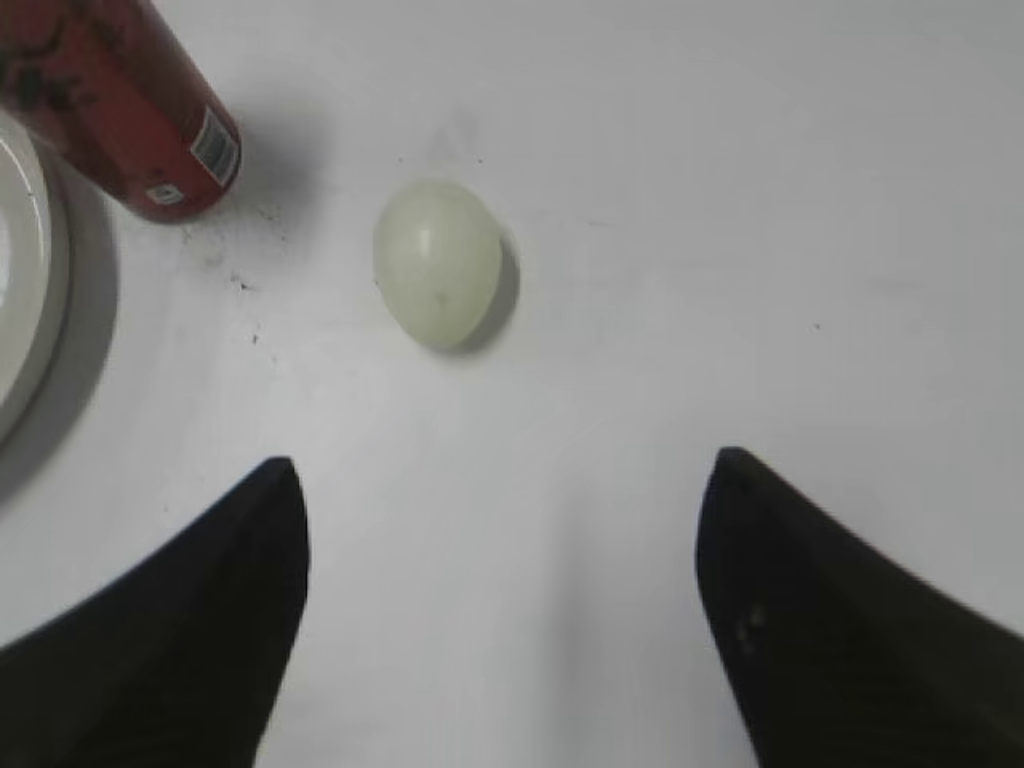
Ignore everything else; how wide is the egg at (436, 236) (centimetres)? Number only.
4.4

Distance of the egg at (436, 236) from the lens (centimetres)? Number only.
26.2

